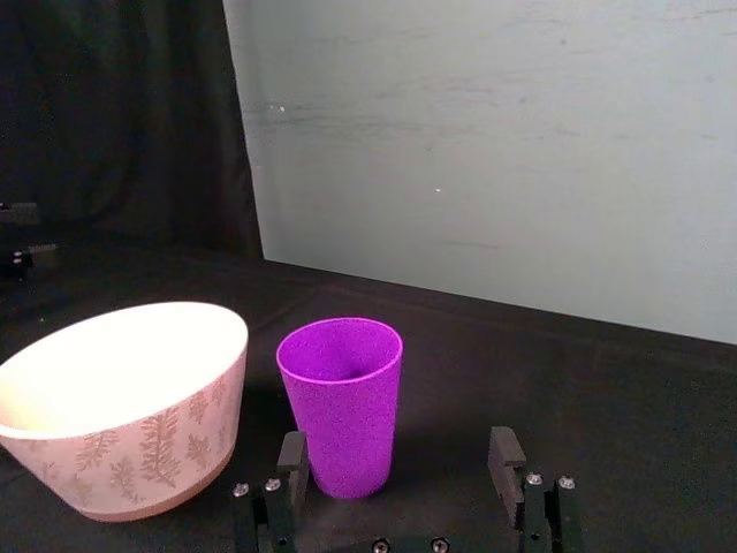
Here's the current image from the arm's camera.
Input: How far does the surface at (625, 380) lie from the point of view of this shot? Measure in millimetres.
Output: 326
Input: Depth comparison between the surface at (574, 336) and the surface at (670, 283): which is farther?
Output: surface at (670, 283)
Input: Let me know the depth of the surface at (379, 424). Measure in millimetres.
Output: 219
Input: Which one is less deep in the scene, the surface at (100, 348) or the surface at (347, 396)?
Output: surface at (347, 396)
Input: What depth would a depth sensor at the camera report for the surface at (331, 258)? Measure in millimetres.
Output: 940
Input: The surface at (625, 380) and the surface at (379, 424): distance? Measure in millimetres.
Output: 211
